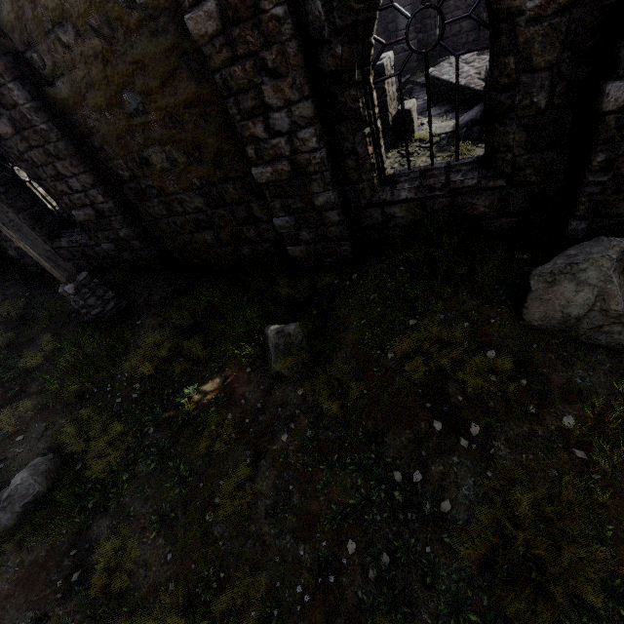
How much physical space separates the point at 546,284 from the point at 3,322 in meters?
12.8

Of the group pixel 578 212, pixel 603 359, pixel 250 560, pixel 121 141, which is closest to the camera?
pixel 603 359

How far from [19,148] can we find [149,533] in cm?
798

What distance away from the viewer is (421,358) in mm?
4195

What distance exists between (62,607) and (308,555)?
325cm

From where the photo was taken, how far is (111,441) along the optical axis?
525 centimetres

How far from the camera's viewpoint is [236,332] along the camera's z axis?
599 centimetres

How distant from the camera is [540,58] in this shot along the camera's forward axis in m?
3.54

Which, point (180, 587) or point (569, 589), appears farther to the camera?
point (180, 587)

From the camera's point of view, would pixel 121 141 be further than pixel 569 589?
Yes

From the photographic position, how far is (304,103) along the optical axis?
14.2ft

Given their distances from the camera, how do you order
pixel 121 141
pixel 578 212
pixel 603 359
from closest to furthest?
pixel 603 359, pixel 578 212, pixel 121 141

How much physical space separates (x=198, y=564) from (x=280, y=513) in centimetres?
117

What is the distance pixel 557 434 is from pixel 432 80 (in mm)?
11907

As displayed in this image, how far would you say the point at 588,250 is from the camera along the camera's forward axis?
3.84 metres

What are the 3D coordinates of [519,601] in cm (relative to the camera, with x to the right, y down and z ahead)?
(167, 234, 252)

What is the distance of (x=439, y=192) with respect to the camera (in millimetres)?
4969

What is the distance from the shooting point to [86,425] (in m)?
5.79

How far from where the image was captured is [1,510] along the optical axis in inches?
181

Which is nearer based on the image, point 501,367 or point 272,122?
point 501,367

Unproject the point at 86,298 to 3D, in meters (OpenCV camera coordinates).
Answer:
(-5.08, -0.30, 7.02)

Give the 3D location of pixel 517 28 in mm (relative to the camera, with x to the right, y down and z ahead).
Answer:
(2257, -3115, 3432)

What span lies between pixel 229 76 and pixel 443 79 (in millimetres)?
8941
